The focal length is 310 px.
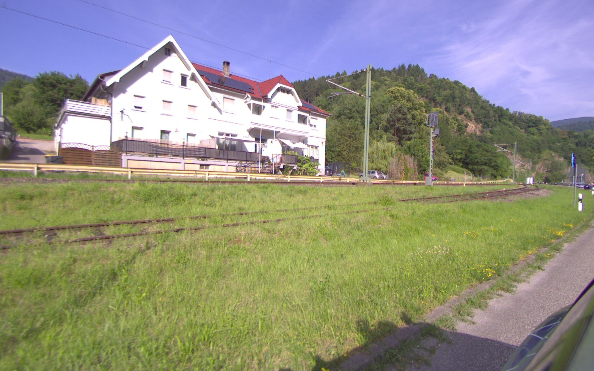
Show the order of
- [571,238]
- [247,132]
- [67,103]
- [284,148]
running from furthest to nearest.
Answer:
[284,148] → [247,132] → [67,103] → [571,238]

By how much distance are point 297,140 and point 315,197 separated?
86.3 ft

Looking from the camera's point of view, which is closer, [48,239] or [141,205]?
[48,239]

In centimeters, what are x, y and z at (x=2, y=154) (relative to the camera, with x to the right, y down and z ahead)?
(-2785, -251, 2942)

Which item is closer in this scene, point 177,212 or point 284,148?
point 177,212

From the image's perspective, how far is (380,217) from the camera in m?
8.60

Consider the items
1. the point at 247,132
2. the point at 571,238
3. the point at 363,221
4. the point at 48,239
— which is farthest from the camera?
the point at 247,132

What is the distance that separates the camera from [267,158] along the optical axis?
31790 millimetres

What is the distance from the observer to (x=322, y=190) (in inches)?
613

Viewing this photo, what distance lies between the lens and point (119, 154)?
22.7m

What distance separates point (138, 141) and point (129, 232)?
66.1ft

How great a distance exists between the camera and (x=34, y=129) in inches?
2367

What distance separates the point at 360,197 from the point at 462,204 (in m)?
4.09

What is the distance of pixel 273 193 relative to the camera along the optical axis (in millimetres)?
12921

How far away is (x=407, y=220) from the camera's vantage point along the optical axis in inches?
349

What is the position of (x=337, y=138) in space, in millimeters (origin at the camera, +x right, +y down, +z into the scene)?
(8834, -8235, 60268)

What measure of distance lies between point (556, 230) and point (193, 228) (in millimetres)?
9686

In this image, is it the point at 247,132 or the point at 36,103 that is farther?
the point at 36,103

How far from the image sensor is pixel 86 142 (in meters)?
24.1

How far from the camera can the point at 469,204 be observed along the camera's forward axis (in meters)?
13.2

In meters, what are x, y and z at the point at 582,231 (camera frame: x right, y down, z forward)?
(9.23, 1.53, 9.81)

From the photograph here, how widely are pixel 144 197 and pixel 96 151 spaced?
15.5 m

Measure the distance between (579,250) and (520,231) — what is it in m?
1.20
